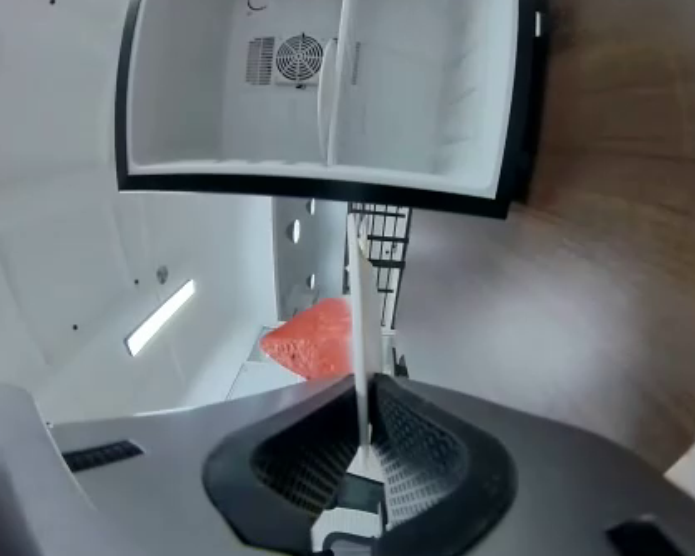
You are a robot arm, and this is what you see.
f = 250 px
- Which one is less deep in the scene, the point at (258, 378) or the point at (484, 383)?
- The point at (484, 383)
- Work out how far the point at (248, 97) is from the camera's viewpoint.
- 14.4 in
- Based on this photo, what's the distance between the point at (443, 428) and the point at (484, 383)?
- 12.5 in
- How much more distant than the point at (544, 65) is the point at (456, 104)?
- 5.3 in
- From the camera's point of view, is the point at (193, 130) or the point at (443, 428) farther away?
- The point at (193, 130)
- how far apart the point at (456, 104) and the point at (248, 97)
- 13.8 in
